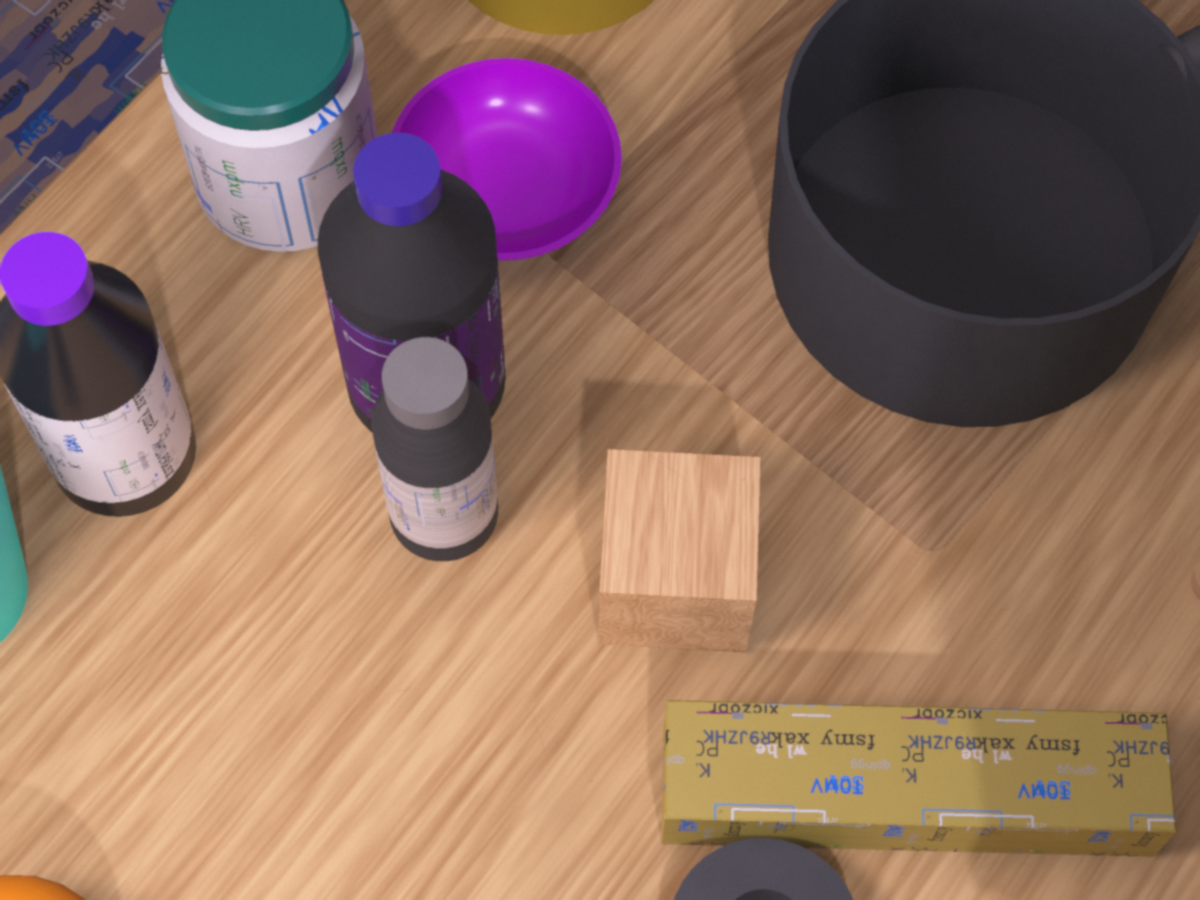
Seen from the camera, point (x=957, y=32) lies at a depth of 0.958 meters.
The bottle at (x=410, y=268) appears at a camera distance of 0.810 meters.
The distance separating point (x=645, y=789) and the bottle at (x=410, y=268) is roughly 0.219 meters.
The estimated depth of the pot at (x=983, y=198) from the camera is 0.972 meters.
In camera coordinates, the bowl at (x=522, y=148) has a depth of 0.980 meters.
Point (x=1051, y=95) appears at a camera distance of 0.980 meters.
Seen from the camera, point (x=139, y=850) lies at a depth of 0.857 meters.
